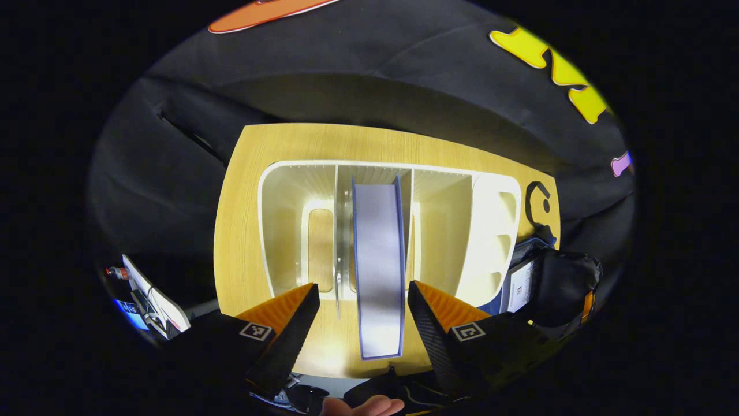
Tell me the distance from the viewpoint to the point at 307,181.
22.4 centimetres
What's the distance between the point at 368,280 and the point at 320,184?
16.9 centimetres
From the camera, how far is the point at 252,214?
30.6 centimetres
